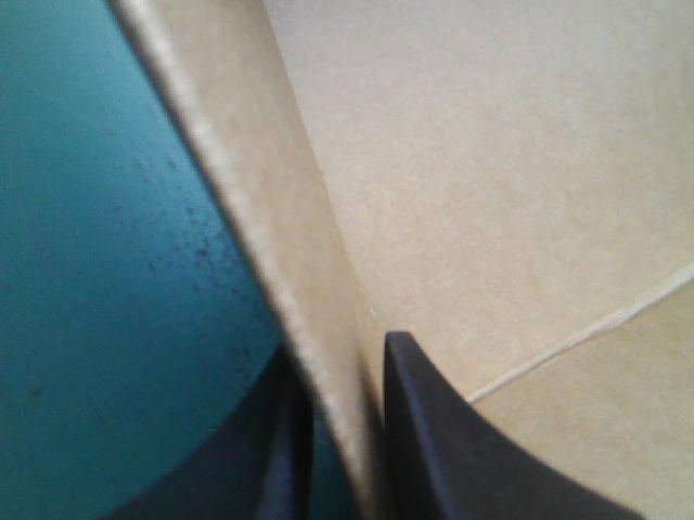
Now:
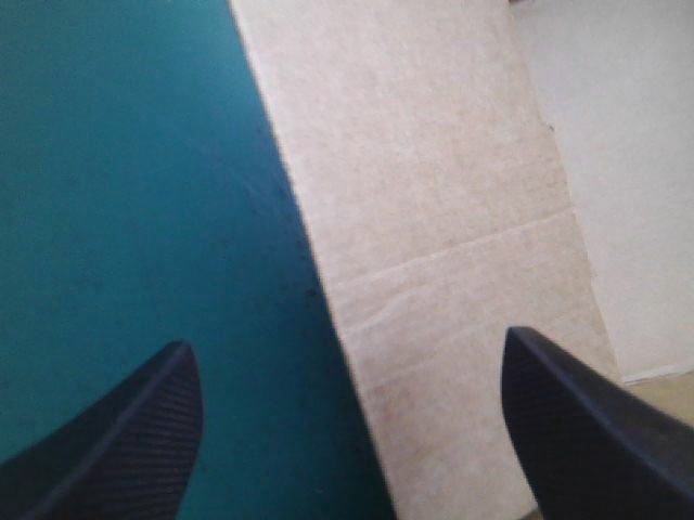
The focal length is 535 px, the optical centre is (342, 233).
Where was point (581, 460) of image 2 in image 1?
on the gripper
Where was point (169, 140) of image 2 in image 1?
[42, 113]
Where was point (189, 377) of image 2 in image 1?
on the gripper
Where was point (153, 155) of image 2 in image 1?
[25, 127]
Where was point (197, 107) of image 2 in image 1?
[71, 82]
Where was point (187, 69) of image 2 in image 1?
[59, 47]
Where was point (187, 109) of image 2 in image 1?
[60, 84]
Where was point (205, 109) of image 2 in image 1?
[79, 85]
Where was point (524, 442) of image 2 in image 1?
on the gripper
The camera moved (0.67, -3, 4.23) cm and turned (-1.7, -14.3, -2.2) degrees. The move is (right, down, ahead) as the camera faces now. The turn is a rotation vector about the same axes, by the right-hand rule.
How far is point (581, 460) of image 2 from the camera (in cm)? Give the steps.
Match in image 1: it moves with the camera, so can't triangulate
Depth by eye ~ 8.4 cm
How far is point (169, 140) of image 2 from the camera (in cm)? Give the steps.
Match in image 1: (42, 113)
Lens distortion: small
With the camera's turn undone = (42, 113) rotated by (1.7, 14.3, 2.2) degrees = (202, 101)
Parallax in y = 101 - 140 = -39 px
Pixels from centre = 101 - 233 = -132 px
Depth = (focal length * move down - pixels from centre * move ahead) / parallax = (535 * (-3) - (-132) * 4.23) / (-39) = (-1605 - (-558.36)) / (-39) = -1046.64 / (-39) = 26.8 cm
